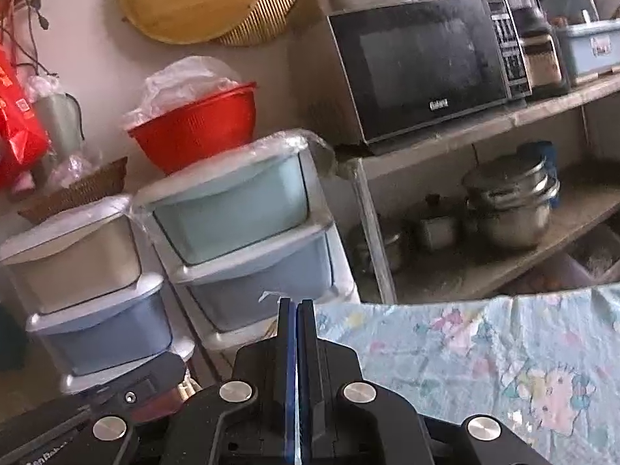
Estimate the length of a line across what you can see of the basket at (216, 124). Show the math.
Actual size ≈ 23.5 cm
Opposite edges: (144, 152), (255, 108)
Apparent size = √((255 - 144)² + (152 - 108)²) = 119 px
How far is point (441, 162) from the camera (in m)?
1.137
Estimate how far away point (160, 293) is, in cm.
78.3
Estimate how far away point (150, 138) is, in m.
0.726
